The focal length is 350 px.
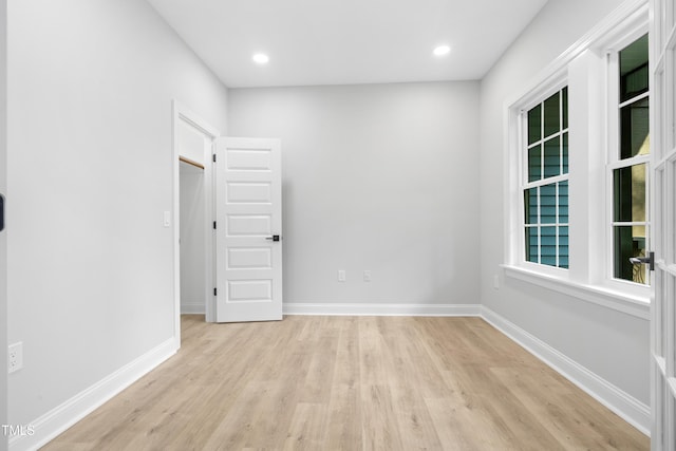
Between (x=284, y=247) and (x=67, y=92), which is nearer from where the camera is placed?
(x=67, y=92)

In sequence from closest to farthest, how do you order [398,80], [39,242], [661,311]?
[661,311]
[39,242]
[398,80]

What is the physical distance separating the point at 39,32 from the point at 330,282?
10.7ft

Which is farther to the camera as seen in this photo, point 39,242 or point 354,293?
point 354,293

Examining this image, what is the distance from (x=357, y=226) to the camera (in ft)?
13.7

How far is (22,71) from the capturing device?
160 centimetres

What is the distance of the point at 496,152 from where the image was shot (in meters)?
3.63

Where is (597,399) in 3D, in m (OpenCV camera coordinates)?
(1.54, 1.04, 2.06)

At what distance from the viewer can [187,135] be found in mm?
4062

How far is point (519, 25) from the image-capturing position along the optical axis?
3000 mm

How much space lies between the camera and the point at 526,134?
3285 mm

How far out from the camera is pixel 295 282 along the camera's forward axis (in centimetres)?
420

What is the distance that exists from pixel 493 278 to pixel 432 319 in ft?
2.66

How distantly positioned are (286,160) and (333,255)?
1279 mm

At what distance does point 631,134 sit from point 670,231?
117 centimetres

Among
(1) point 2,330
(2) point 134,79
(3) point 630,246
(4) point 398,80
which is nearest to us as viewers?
(1) point 2,330

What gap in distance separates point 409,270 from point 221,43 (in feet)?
10.1

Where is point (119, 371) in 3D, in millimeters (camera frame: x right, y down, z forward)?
(-1416, 946, 2252)

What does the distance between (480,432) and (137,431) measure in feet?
5.70

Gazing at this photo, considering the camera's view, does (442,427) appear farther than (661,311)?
Yes

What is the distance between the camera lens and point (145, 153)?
256 centimetres

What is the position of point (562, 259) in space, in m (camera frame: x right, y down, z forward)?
(1.75, 0.26, 2.71)

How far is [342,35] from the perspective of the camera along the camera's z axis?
10.2 feet
